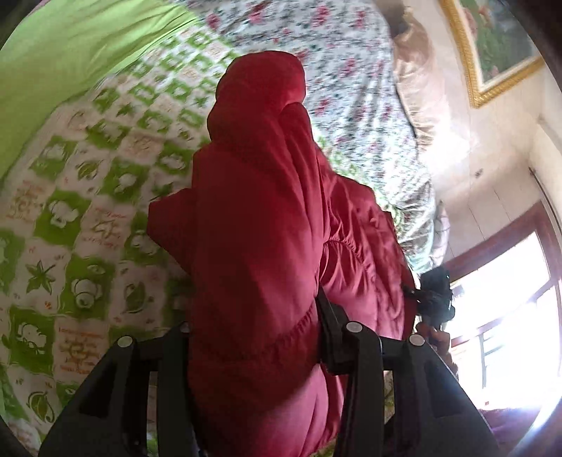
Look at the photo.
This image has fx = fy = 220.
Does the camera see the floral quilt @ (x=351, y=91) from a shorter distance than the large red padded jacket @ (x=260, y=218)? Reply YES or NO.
NO
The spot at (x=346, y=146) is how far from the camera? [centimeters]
58.6 centimeters
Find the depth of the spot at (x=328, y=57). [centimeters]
34.3 centimeters
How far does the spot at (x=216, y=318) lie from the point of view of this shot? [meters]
0.073 meters
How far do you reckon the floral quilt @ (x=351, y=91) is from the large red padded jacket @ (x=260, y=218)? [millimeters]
514 millimeters
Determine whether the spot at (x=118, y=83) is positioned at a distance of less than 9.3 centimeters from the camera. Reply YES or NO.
NO
